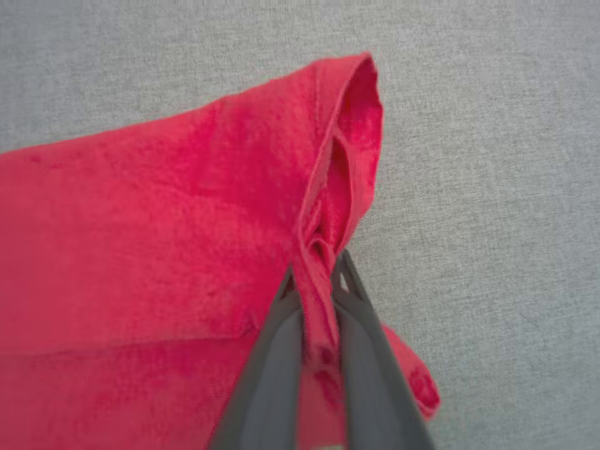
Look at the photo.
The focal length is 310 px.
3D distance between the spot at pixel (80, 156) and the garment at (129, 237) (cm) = 4
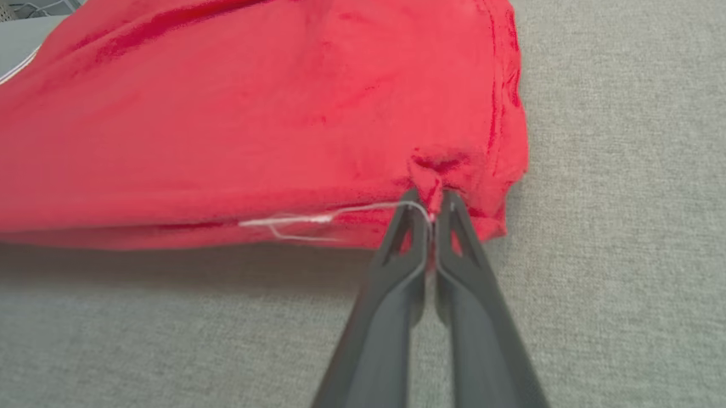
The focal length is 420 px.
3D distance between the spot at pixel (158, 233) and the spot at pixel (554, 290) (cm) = 17
